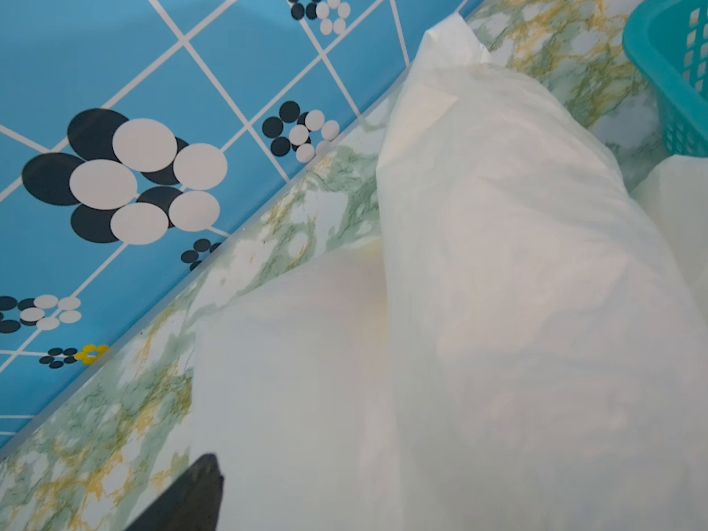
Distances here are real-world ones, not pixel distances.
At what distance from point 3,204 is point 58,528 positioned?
0.324m

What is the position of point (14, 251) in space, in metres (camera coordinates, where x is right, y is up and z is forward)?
(-0.336, 0.014, 0.403)

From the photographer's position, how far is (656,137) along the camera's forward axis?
0.293 metres

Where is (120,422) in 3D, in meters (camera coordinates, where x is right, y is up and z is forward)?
(-0.260, -0.165, 0.452)

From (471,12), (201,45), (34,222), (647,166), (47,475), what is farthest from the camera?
(47,475)

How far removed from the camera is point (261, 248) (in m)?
0.446

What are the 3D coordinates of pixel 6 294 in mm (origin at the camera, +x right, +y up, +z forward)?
(-363, -28, 427)

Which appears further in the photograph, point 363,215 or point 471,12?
point 471,12

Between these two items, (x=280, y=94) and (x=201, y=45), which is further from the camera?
(x=280, y=94)

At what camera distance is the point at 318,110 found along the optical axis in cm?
45.3

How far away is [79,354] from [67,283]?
120mm

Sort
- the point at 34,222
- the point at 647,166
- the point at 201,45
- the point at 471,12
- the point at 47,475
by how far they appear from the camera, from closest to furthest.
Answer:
the point at 647,166 → the point at 201,45 → the point at 34,222 → the point at 471,12 → the point at 47,475

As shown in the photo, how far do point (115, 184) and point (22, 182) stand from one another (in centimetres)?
7.0

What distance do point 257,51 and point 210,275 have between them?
0.786 feet

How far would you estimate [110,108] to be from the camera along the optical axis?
357 millimetres

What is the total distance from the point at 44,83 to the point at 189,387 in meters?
0.290

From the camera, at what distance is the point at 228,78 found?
385mm

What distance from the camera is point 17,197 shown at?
37.2cm

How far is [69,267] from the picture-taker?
17.36 inches

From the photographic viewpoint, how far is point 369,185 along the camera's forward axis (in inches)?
15.95

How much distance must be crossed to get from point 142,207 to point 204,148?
3.65 inches

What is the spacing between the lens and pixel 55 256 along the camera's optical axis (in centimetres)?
42.6

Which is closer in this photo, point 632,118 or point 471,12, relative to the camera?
point 632,118
